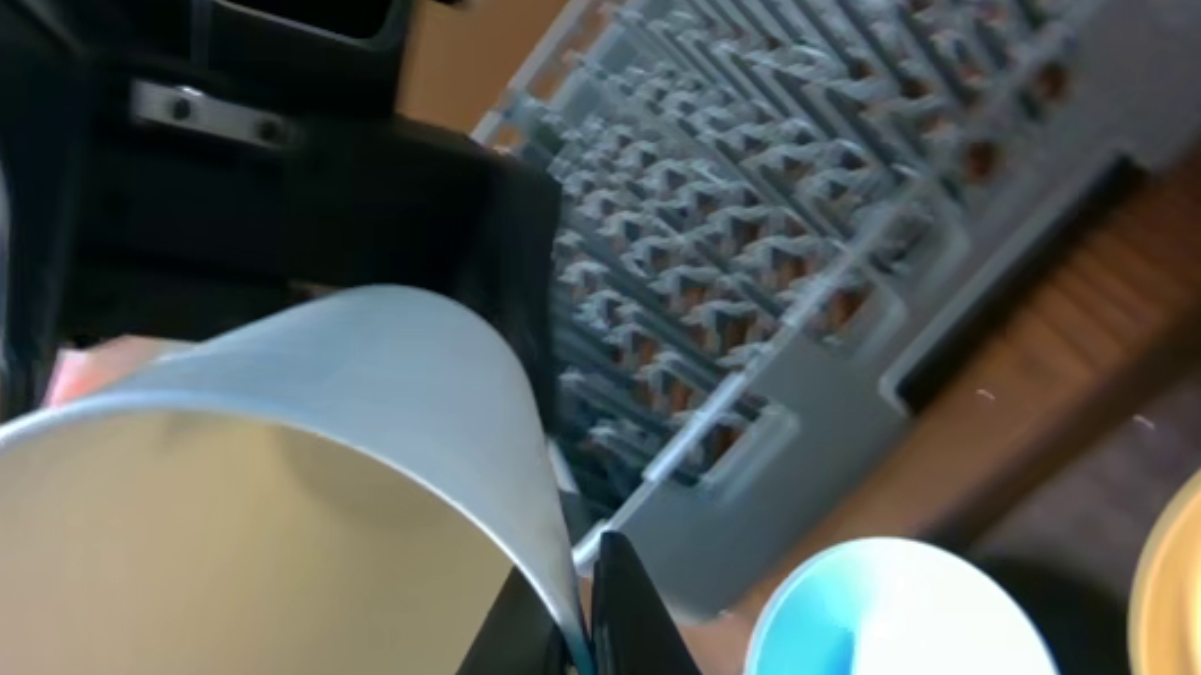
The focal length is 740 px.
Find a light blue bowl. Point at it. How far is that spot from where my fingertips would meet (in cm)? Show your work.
Where the fingertips would meet: at (562, 599), depth: about 9.5 cm
Light blue bowl: at (896, 653), depth: about 31.7 cm
Forward = object depth - fingertip depth = 31.7 - 9.5 = 22.2 cm
Right of the fingertips: about 14.4 cm
Down from the fingertips: about 10.6 cm
Total distance = sqrt(forward^2 + right^2 + down^2) = sqrt(22.2^2 + 14.4^2 + 10.6^2) = 28.5 cm
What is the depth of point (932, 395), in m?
0.36
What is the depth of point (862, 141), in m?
0.45
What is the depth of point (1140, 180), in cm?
33.8
